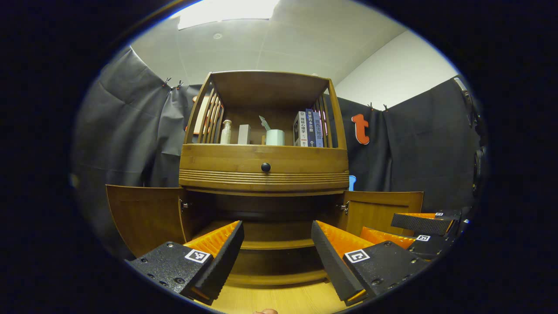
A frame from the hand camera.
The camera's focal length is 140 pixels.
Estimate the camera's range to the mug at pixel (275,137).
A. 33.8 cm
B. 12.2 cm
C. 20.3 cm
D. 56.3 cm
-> D
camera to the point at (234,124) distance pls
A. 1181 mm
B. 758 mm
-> B
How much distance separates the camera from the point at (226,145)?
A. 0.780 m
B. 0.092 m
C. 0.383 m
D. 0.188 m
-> C
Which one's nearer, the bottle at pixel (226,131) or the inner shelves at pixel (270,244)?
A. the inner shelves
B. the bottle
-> A
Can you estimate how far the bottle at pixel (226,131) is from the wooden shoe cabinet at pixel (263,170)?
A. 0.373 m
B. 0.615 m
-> A
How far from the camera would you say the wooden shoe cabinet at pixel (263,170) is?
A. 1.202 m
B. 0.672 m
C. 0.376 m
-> C
